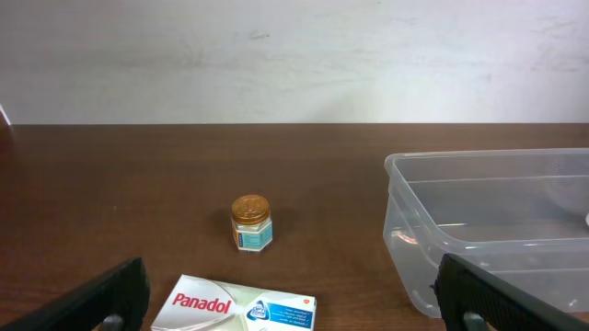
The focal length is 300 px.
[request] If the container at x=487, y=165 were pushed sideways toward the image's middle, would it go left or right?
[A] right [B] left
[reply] [B]
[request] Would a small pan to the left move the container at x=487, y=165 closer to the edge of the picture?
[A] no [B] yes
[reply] [B]
